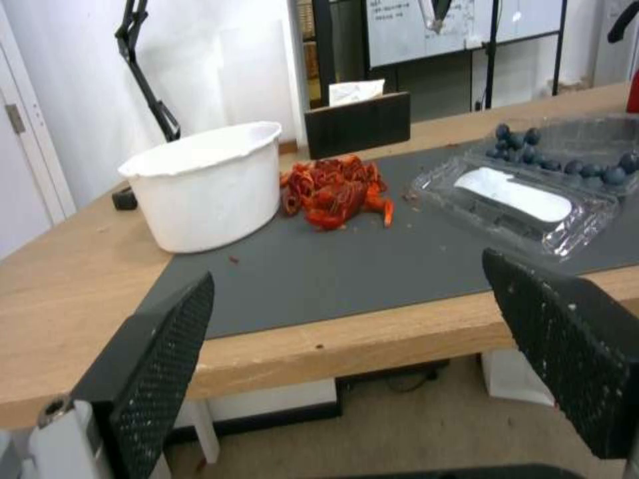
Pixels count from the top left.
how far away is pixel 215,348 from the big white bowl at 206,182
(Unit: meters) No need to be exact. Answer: ~0.17 m
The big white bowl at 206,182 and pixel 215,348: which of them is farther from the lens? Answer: the big white bowl at 206,182
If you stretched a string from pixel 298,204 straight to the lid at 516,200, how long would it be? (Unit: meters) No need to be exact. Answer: ~0.27 m
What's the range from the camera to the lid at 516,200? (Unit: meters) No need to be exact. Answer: ~0.34 m
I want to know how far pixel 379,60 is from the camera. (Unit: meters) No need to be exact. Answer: ~2.34 m
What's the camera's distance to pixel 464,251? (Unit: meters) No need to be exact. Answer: ~0.32 m
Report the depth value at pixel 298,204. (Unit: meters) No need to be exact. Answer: ~0.47 m
